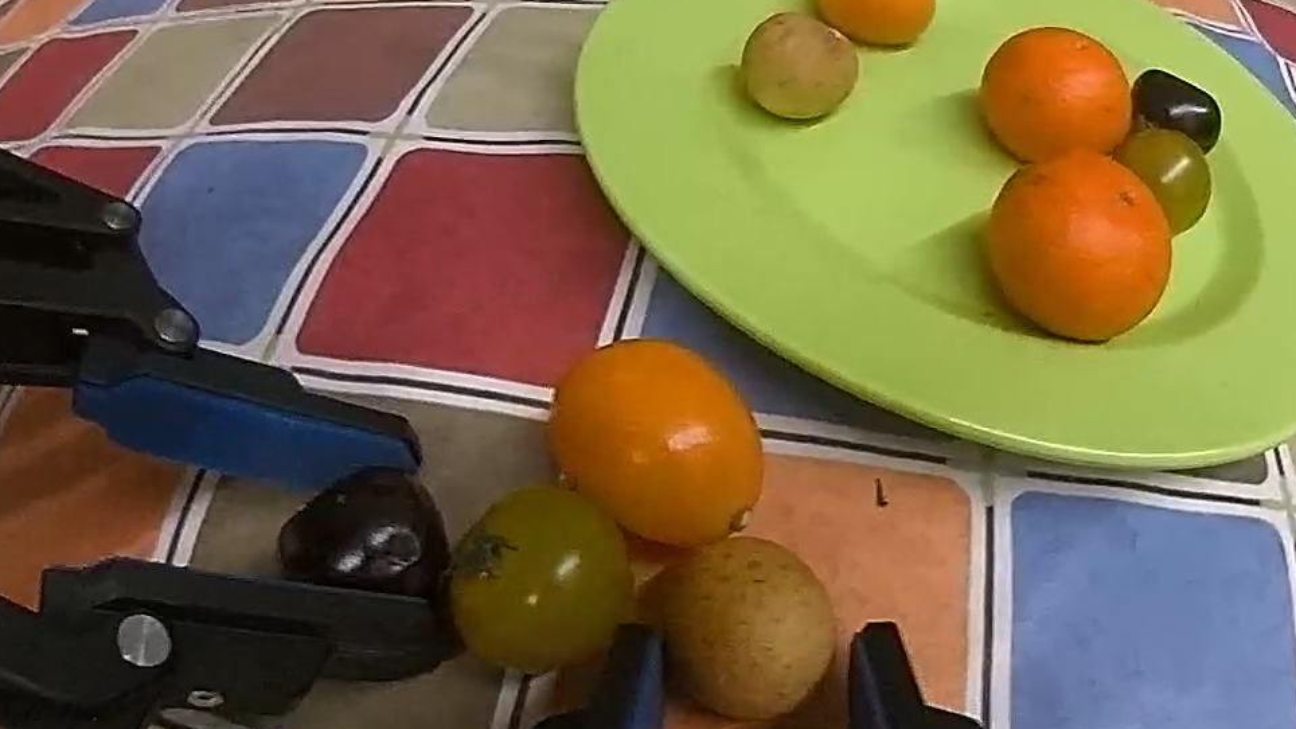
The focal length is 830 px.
(1) Could you figure out which of the orange fruit seen at <650, 428> and the green plate seen at <836, 240> is farther away?
1. the orange fruit 2. the green plate
Solution: 2. the green plate
(2) Grasp planning: width of the tan fruit seen at <746, 616>?
1. 1.9 inches 2. 1.4 inches 3. 2.7 inches 4. 1.0 inches
Solution: 4. 1.0 inches
(3) How far away from the viewer does the small dark fruit seen at <374, 531> sit?
1. 8.5 inches 2. 4.6 inches 3. 16.0 inches 4. 2.4 inches
Solution: 2. 4.6 inches
(4) How far does the tan fruit seen at <746, 616> lie from the point of view of this shot?
1. 9.7 inches 2. 4.5 inches
Solution: 2. 4.5 inches
(5) How far do you reckon the small dark fruit seen at <374, 531> is from the green plate seen at <836, 240>?
1. 4.4 inches 2. 2.7 inches
Solution: 1. 4.4 inches
